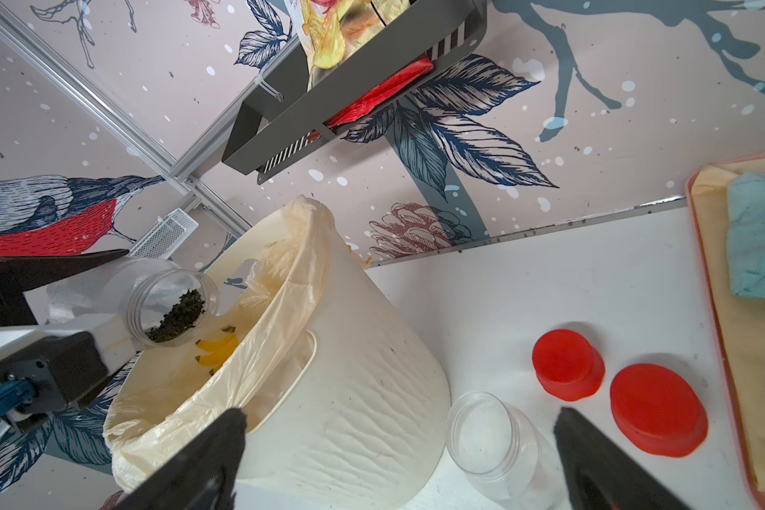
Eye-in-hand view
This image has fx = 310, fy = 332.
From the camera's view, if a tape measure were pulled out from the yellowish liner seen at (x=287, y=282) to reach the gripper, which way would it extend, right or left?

right

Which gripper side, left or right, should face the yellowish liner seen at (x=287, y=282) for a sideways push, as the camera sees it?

left

